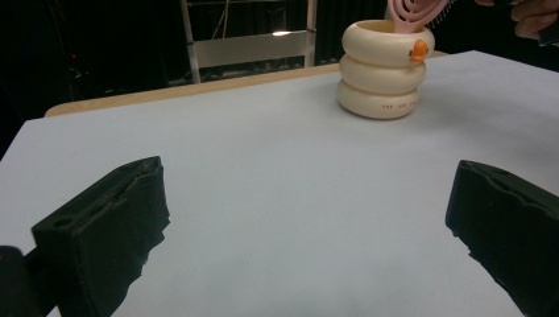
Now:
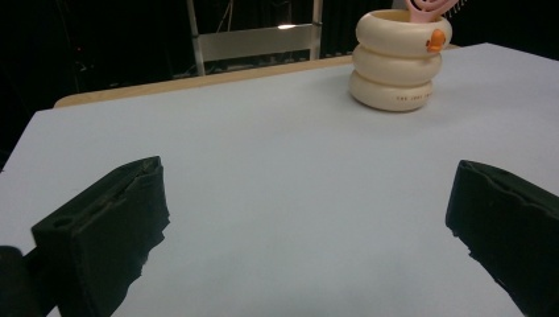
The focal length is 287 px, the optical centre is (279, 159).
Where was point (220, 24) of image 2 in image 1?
[215, 31]
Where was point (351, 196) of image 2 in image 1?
[335, 203]
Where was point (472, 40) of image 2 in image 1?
[459, 48]
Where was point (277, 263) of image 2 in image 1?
[261, 270]
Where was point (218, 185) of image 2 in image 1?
[205, 193]
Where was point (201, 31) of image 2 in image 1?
[196, 37]
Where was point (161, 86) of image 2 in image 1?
[153, 94]
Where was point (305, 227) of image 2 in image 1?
[289, 234]
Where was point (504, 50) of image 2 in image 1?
[490, 58]
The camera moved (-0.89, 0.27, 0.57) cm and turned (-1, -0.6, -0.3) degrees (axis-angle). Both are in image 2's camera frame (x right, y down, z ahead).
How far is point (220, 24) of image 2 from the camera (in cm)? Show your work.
In image 1: (215, 31)
Lens distortion: small
Corrected for the turn = (215, 31) rotated by (1, 0.6, 0.3) degrees = (218, 25)
Disparity in x = 218 − 220 = -2 px, too small to triangulate
Depth by eye ≈ 174.2 cm
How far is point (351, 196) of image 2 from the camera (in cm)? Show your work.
In image 1: (335, 203)
Lens distortion: small
Corrected for the turn = (335, 203) rotated by (1, 0.6, 0.3) degrees = (338, 198)
Disparity in x = 338 − 351 = -13 px
Pixels from centre = 338 − 279 = 59 px
Depth = (focal length × move right − pixels from centre × move ahead) / disparity = (287 × (-0.89) − 59 × 0.57) / (-13) = (-255.43 − 33.63) / (-13) = -289.06 / (-13) = 22.2 cm
